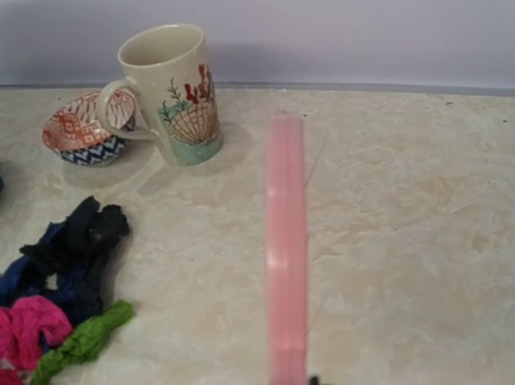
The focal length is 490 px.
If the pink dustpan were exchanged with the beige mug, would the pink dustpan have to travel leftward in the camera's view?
Yes

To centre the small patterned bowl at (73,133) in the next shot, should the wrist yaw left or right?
Left

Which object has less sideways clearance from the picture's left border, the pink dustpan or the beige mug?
The beige mug

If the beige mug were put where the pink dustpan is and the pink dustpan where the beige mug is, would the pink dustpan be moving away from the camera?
Yes

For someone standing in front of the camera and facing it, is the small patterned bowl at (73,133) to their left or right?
Right

